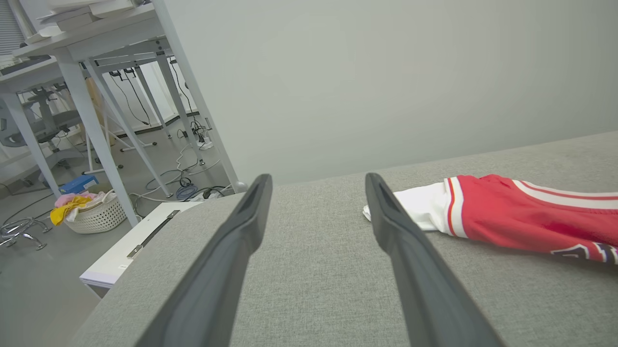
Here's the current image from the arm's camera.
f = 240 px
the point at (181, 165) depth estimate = 1655 millimeters
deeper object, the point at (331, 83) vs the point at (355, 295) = the point at (331, 83)
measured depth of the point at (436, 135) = 601 millimeters
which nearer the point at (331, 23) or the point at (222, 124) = the point at (331, 23)
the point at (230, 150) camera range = 675 millimeters
